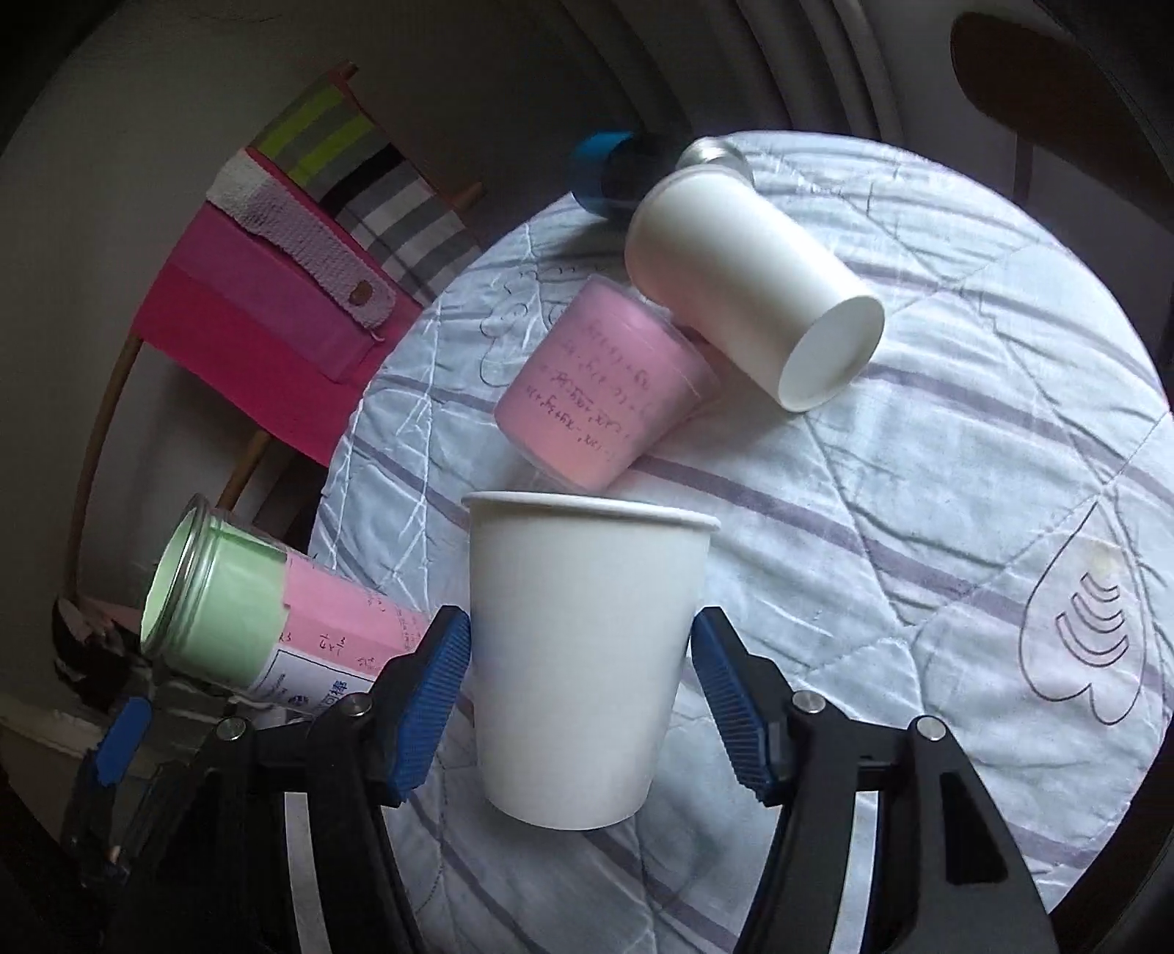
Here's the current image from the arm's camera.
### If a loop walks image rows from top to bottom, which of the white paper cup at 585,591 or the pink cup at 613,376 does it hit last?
The white paper cup

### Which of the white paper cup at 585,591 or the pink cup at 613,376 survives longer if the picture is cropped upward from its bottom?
The pink cup

